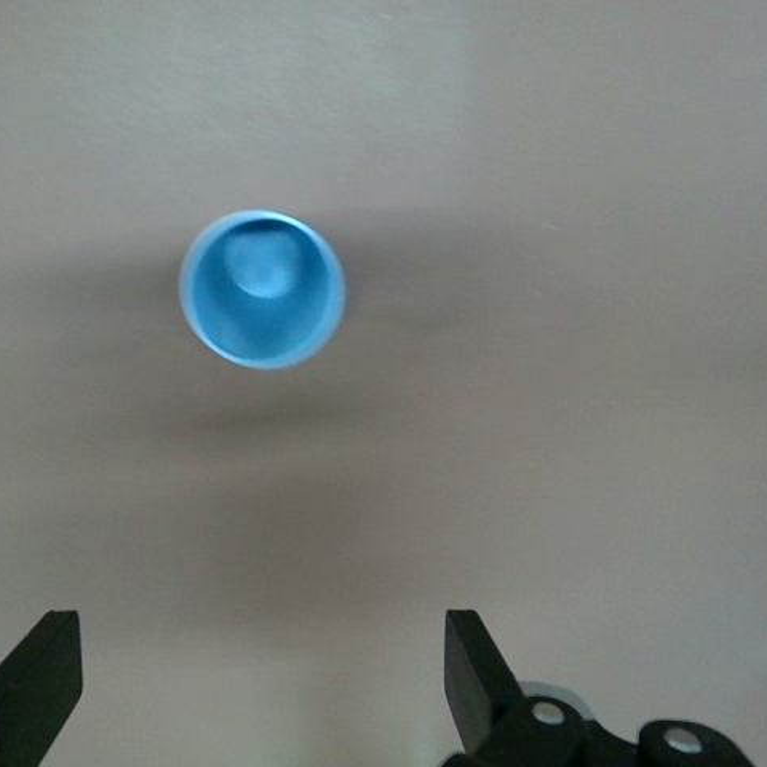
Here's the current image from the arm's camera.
[INFO] sideways and up-down fingertip shift to the blue cup @ (261,280): 19 millimeters left, 113 millimeters up
[INFO] forward reach from the fingertips to the blue cup @ (261,280): 263 millimeters
